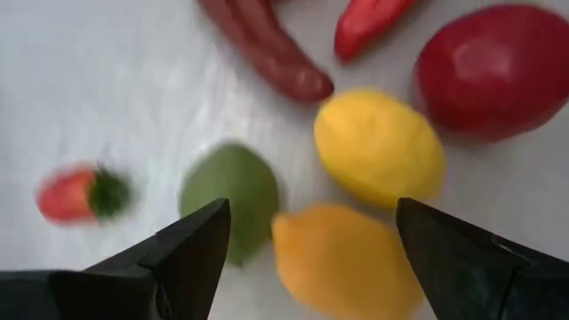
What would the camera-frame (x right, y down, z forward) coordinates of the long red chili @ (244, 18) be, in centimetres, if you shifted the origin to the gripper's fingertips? (-3.4, -9.8, 4.7)
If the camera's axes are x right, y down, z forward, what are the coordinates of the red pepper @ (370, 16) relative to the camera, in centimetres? (4.7, -8.4, 16.3)
